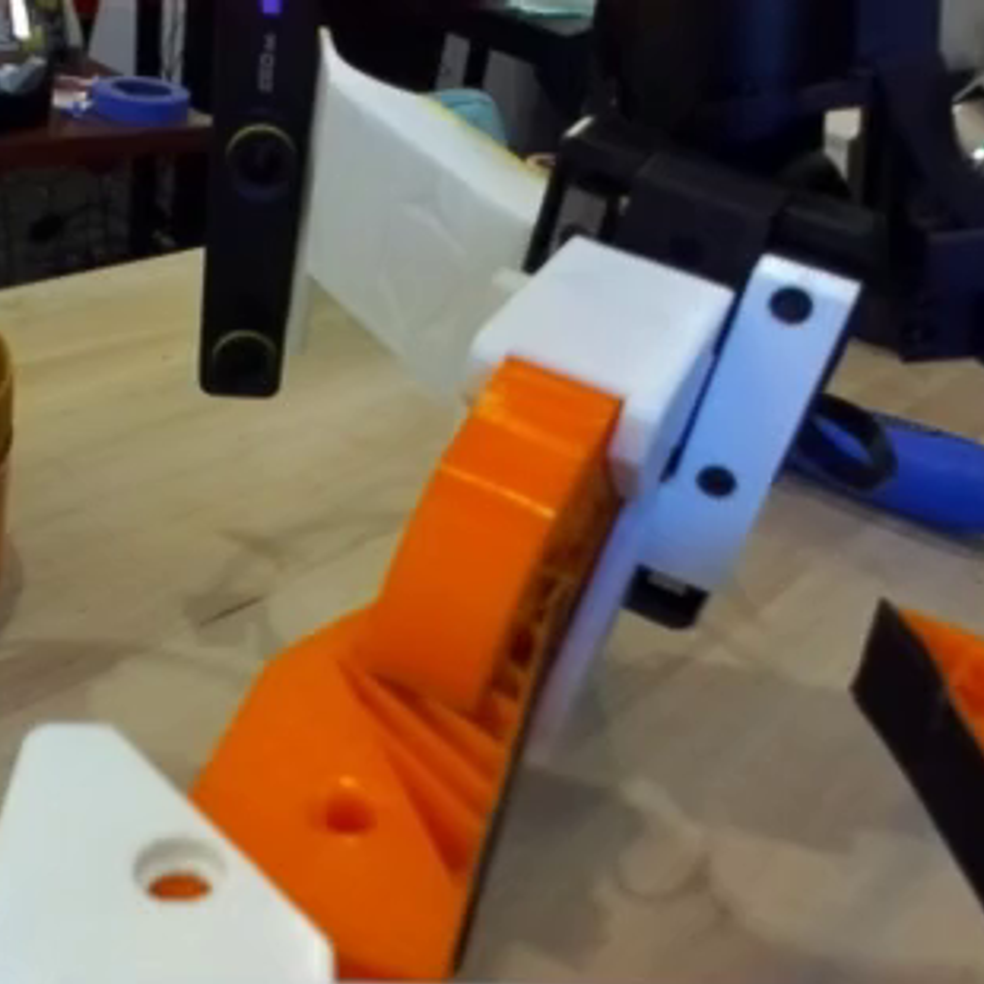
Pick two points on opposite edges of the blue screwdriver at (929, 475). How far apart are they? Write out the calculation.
True size ≈ 4.4 cm
Endpoints: (914, 521), (943, 434)
Apparent size = √((943 − 914)² + (521 − 434)²) = 92 px
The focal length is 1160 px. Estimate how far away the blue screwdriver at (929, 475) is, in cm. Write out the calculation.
Distance = focal length × true size / apparent size = 1160 × 4.4 / 92 = 55.5 cm
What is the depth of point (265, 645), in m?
0.437
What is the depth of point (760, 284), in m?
0.205
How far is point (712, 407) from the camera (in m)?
0.220
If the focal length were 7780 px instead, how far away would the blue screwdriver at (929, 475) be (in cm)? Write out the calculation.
Distance = focal length × true size / apparent size = 7780 × 4.4 / 92 = 372.1 cm
